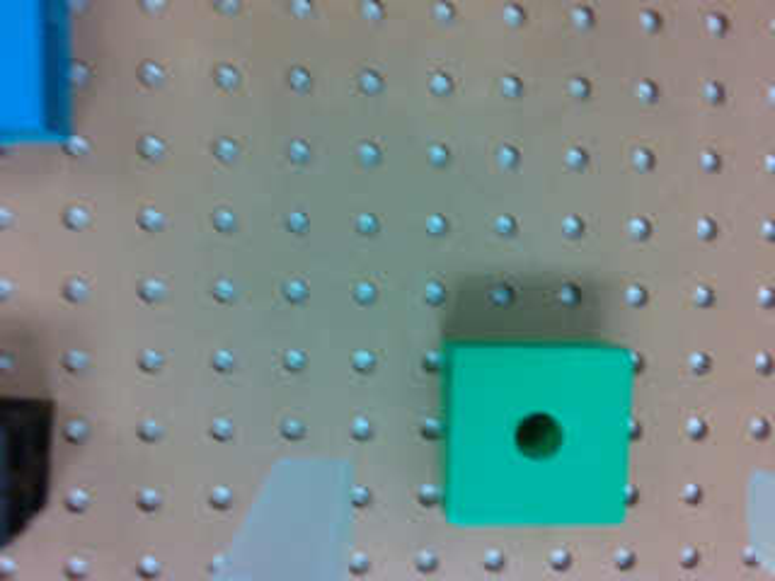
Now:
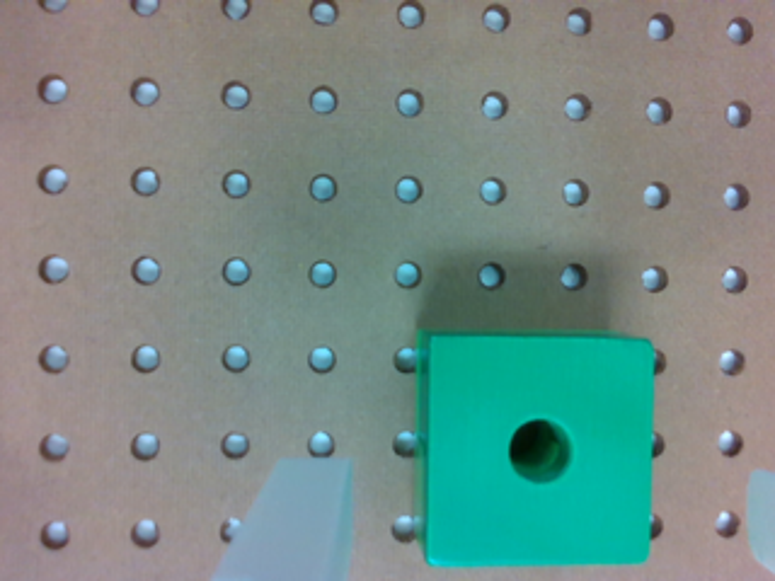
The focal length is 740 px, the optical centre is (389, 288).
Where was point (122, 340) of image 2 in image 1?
[204, 346]
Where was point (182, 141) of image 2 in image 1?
[252, 185]
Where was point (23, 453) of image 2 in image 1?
[123, 436]
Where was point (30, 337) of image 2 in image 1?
[131, 344]
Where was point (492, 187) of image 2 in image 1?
[505, 223]
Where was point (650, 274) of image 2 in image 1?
[634, 293]
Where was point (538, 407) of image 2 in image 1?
[538, 402]
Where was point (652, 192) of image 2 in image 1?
[637, 226]
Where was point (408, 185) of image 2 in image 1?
[435, 221]
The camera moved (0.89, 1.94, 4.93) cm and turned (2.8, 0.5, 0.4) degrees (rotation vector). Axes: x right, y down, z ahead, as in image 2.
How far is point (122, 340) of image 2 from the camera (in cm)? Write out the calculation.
In image 1: (204, 346)
Lens distortion: small
Corrected for the turn = (204, 346) rotated by (-2.8, -0.5, -0.4) degrees = (197, 384)
Parallax in x = 197 - 122 = 75 px
Pixels from centre = 197 - 389 = -192 px
Depth = (focal length * move right - pixels from centre * move ahead) / parallax = (740 * 0.89 - (-192) * 4.93) / 75 = (658.6 - (-946.56)) / 75 = 1605.16 / 75 = 21.4 cm
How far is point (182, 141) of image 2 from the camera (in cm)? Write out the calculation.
In image 1: (252, 185)
Lens distortion: small
Corrected for the turn = (252, 185) rotated by (-2.8, -0.5, -0.4) degrees = (246, 222)
Parallax in y = 222 - 141 = 81 px
Pixels from centre = 222 - 288 = -66 px
Depth = (focal length * move down - pixels from centre * move ahead) / parallax = (740 * 1.94 - (-66) * 4.93) / 81 = (1435.6 - (-325.38)) / 81 = 1760.98 / 81 = 21.7 cm
